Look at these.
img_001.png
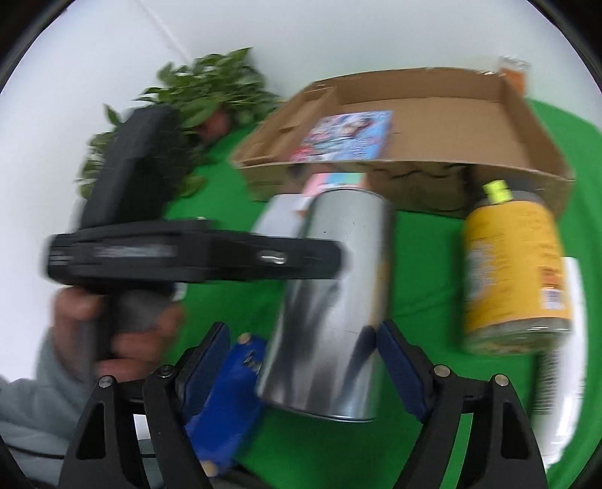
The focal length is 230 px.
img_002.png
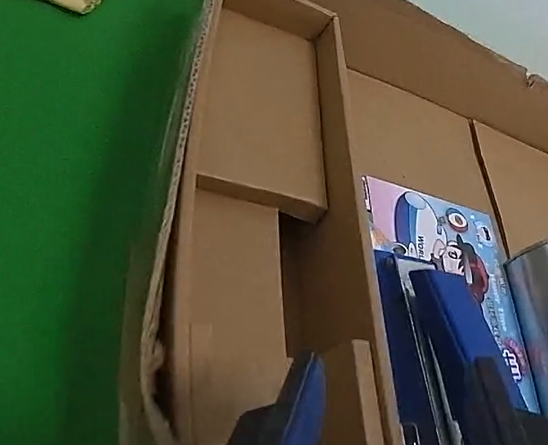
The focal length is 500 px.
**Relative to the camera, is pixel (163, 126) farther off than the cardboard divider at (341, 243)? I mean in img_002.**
Yep.

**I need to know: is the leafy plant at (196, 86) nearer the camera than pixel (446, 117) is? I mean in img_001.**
Nope.

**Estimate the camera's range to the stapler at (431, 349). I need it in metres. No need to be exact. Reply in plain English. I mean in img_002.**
It's about 0.20 metres away.

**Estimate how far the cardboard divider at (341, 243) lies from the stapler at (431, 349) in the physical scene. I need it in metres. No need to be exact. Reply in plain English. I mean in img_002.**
0.06 metres

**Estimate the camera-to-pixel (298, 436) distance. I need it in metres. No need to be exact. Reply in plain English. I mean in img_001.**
Maybe 0.17 metres.

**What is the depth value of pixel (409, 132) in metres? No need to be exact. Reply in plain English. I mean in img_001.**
The depth is 0.33 metres.

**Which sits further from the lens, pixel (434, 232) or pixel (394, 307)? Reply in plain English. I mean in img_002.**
Pixel (434, 232).

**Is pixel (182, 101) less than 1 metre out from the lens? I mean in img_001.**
Yep.

